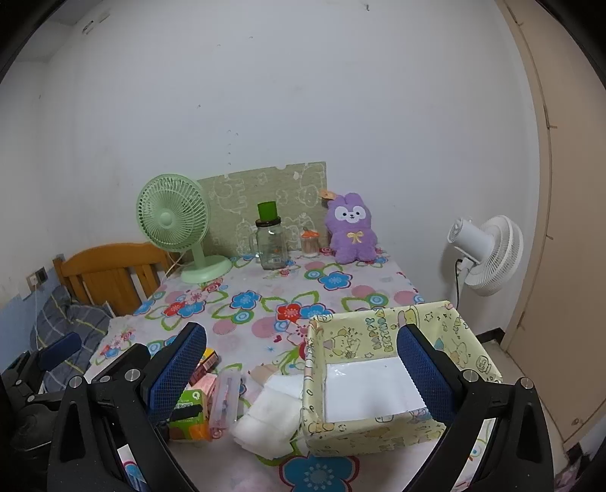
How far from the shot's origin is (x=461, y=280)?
667mm

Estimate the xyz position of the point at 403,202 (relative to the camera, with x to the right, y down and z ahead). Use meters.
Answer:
(0.349, -0.195, 0.728)

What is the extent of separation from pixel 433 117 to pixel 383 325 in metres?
0.75

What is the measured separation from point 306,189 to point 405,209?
1.141ft

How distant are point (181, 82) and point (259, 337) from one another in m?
0.84

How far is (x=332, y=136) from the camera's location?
2.139ft

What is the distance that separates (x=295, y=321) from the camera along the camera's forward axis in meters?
0.44

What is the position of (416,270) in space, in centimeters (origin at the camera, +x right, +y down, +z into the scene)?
(44.7, 4.4, 82.7)

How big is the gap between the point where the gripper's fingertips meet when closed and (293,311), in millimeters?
348

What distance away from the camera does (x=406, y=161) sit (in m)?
0.68

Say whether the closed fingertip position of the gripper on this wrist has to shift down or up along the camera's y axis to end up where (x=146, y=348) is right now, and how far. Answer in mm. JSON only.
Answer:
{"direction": "down", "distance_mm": 24}

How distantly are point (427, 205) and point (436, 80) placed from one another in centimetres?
48.8

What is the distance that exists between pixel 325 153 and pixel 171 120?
1.796 ft

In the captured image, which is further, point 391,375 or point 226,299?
point 226,299

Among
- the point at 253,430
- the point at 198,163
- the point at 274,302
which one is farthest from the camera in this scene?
the point at 198,163

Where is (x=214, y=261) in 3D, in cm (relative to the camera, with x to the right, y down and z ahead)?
(-27.9, 0.7, 71.5)

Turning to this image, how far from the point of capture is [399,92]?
577mm

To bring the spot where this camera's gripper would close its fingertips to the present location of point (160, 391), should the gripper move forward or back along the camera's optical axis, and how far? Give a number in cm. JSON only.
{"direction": "back", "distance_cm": 6.9}

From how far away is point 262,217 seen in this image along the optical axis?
62.3 centimetres

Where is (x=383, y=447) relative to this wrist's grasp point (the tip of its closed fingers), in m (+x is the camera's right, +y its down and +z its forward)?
(0.083, 0.155, 0.040)

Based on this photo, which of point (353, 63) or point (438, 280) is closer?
point (353, 63)

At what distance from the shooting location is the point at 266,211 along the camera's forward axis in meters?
0.62

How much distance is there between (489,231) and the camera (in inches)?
23.68

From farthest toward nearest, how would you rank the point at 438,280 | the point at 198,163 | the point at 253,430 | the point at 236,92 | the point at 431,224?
the point at 438,280 > the point at 431,224 > the point at 198,163 > the point at 236,92 > the point at 253,430

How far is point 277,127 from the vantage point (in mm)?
640

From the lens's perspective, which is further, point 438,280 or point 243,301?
point 438,280
